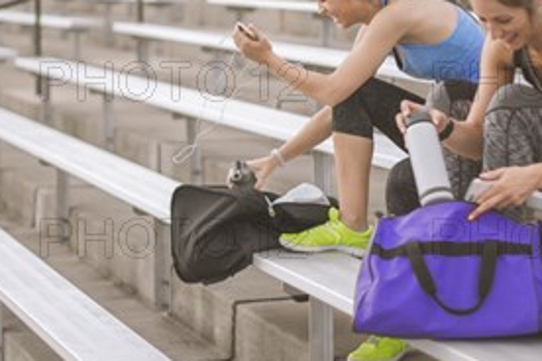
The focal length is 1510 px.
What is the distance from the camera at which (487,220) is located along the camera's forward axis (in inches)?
113

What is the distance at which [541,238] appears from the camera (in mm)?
2853

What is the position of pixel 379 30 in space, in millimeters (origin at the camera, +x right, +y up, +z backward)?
(265, 365, -3675)

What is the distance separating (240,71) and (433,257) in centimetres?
517

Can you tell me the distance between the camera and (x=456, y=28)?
373cm

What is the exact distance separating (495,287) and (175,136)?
3662 millimetres

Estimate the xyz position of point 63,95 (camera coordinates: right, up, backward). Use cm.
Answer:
(-114, 47, -832)

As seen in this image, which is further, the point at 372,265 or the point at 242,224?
the point at 242,224

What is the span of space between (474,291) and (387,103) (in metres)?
1.08

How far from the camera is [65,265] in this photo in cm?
541

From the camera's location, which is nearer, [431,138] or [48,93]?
[431,138]

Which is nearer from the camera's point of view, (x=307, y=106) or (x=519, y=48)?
(x=519, y=48)

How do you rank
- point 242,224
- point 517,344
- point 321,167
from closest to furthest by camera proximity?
point 517,344 → point 242,224 → point 321,167

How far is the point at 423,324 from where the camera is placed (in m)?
2.86

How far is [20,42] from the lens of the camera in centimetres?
1146

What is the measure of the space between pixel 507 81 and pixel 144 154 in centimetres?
308

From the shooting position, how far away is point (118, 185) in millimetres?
4675

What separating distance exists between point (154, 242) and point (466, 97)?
1.38m

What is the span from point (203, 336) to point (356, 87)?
3.62ft

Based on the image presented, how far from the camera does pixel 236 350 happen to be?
4198 millimetres

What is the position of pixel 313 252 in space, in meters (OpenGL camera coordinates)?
(0.10, -0.17, -3.64)

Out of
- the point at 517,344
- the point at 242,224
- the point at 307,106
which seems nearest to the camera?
the point at 517,344

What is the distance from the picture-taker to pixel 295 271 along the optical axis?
3.44 meters
